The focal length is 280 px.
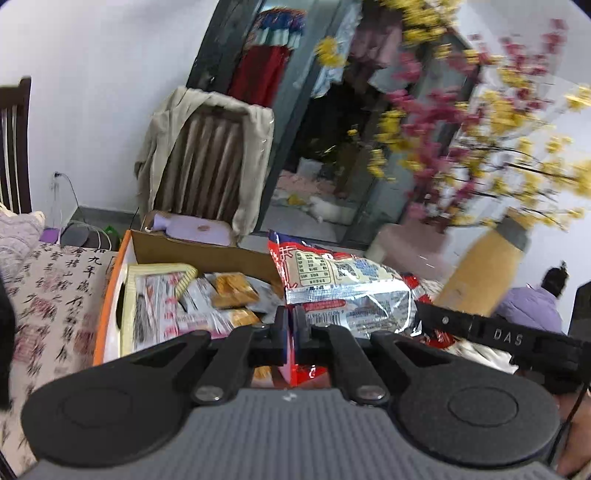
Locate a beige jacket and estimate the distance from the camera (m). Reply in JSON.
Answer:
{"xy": [255, 154], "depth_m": 1.047}

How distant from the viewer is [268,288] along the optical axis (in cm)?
42.0

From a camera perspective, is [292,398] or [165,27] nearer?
[292,398]

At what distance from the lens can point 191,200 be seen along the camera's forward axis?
109.3 centimetres

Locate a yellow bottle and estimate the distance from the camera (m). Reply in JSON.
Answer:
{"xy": [480, 270], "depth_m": 0.471}

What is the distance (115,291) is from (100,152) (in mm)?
1411

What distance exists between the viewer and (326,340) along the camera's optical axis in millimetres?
94

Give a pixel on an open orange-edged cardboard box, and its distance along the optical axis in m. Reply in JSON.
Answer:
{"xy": [110, 295], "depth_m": 0.233}

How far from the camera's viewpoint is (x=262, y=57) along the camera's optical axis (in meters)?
0.942

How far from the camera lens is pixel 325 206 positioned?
279.8cm

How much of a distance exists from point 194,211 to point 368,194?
163.2cm

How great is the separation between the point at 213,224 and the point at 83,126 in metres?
0.976

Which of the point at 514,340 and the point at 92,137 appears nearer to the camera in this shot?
the point at 514,340

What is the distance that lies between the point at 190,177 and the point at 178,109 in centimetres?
28.6

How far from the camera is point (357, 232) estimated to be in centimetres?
249.4

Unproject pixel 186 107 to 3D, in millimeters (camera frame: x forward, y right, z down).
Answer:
(881, -389, -511)

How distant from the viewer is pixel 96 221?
134.3 centimetres

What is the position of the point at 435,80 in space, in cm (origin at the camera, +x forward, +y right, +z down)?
(180.8, 122.9, -140.7)

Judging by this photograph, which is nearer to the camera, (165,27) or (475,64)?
(475,64)

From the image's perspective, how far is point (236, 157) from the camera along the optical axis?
3.479ft
